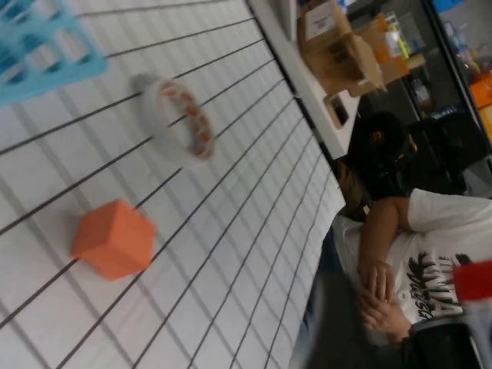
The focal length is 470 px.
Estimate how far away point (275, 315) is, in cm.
51.0
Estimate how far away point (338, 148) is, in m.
1.009
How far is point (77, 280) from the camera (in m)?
0.299
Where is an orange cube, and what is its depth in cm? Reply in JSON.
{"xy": [115, 236], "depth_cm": 28.9}
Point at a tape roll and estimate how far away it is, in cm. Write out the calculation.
Location: (164, 95)
Edge pixels: (162, 80), (194, 166)
Size in pixels = √((194 − 162)² + (166 − 80)²) = 92 px
Real size ≈ 9.2 cm
Distance = focal length × real size / size in pixels = 470 × 9.2 / 92 = 47.0 cm
